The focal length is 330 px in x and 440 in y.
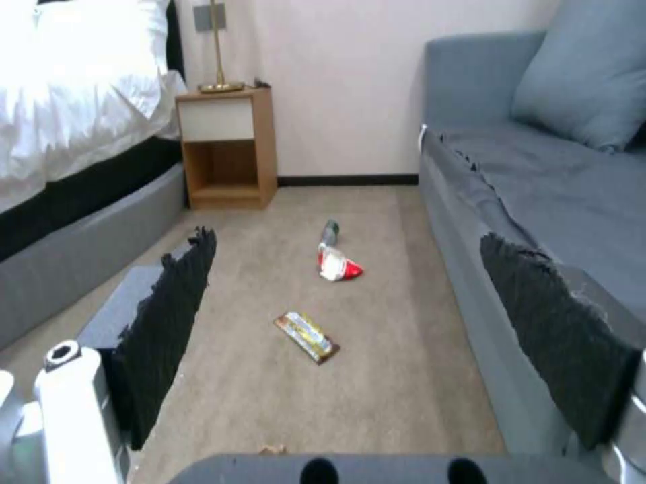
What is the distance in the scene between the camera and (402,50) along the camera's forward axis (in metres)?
1.68

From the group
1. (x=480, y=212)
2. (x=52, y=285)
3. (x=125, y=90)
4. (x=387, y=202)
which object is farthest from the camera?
(x=387, y=202)

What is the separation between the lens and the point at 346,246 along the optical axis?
1.32 meters

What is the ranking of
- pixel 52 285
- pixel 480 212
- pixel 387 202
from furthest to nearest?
pixel 387 202
pixel 52 285
pixel 480 212

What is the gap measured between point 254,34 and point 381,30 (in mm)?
680

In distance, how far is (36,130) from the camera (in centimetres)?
91.4

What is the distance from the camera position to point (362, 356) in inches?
32.83

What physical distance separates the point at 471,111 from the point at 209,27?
1.41 meters

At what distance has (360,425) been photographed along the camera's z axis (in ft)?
2.22

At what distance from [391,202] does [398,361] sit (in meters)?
0.97

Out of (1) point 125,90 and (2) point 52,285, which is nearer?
(2) point 52,285

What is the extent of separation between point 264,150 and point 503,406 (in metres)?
1.40

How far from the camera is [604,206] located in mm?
633

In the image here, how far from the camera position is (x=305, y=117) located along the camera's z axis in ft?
6.05

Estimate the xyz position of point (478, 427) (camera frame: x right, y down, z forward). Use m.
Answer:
(0.316, 0.284, 0.659)

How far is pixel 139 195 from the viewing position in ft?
4.32

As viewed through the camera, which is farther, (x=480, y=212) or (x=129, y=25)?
(x=129, y=25)

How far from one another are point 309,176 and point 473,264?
1301mm

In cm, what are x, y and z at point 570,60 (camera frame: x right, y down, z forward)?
(85.3, -47.3, 111.7)

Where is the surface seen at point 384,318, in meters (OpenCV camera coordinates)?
(0.178, 0.167, 0.951)

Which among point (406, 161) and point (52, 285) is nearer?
point (52, 285)

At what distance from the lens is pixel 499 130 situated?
1238mm

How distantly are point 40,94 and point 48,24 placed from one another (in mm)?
964
